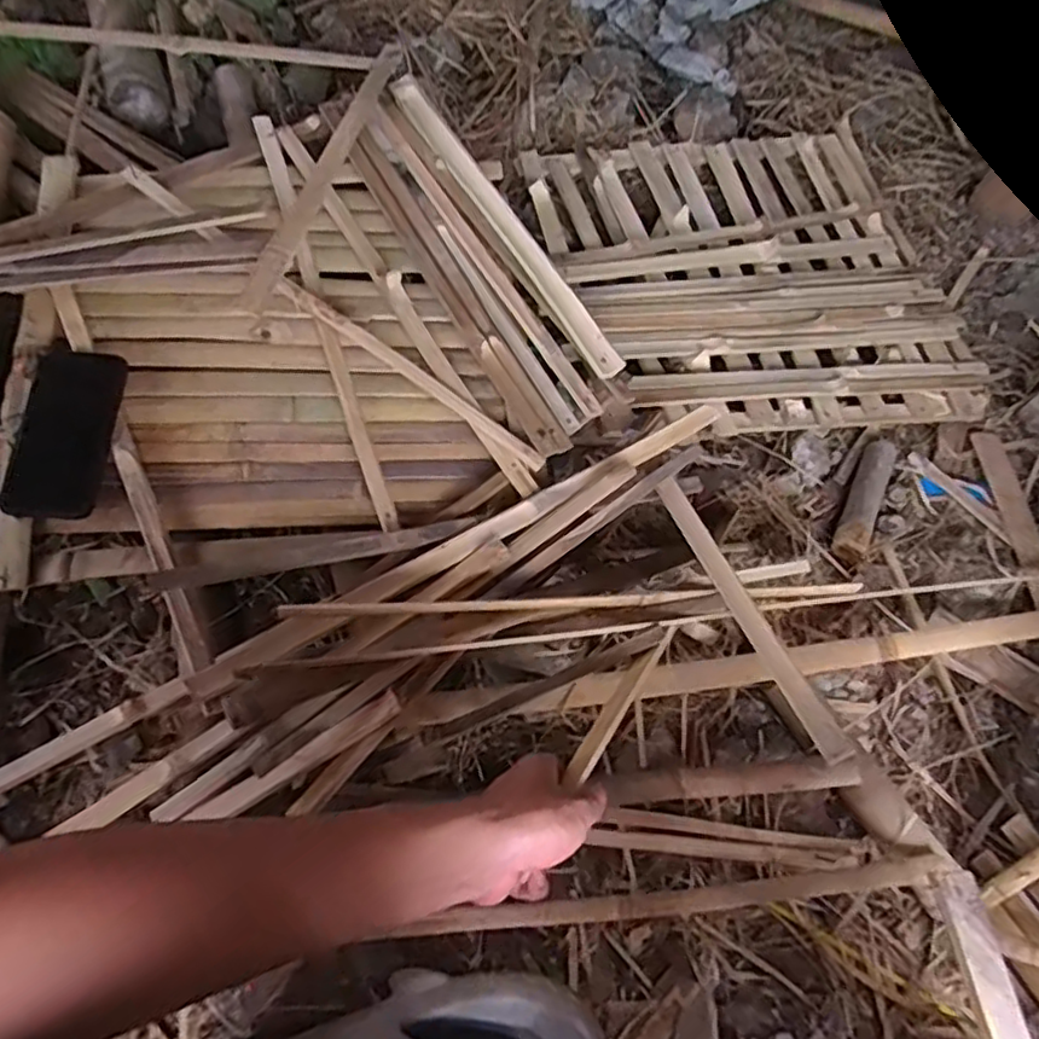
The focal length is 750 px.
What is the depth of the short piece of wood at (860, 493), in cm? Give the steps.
Opposite edges: (883, 438), (844, 560)
Physical size ≈ 14.8 cm
Apparent size = √((883 − 844)² + (560 − 438)²) = 128 px
Distance = focal length × physical size ÷ apparent size = 750 × 14.8 ÷ 128 = 86.7 cm
